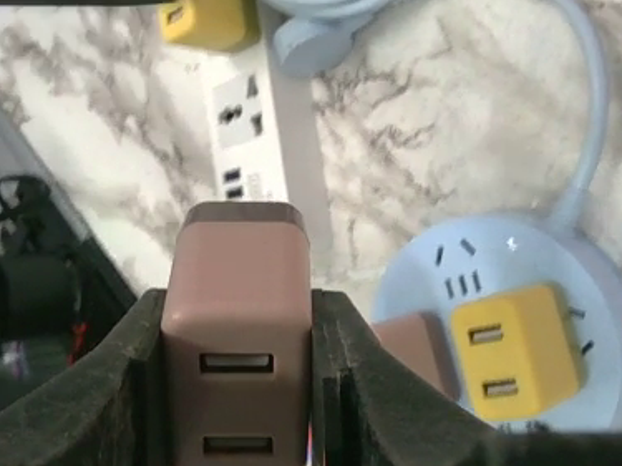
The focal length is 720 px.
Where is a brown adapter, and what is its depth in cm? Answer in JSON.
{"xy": [238, 309], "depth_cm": 11.2}
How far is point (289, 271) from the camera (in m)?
0.121
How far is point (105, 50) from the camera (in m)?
0.499
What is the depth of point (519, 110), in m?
0.304
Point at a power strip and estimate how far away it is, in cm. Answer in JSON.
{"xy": [267, 160], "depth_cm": 36.0}
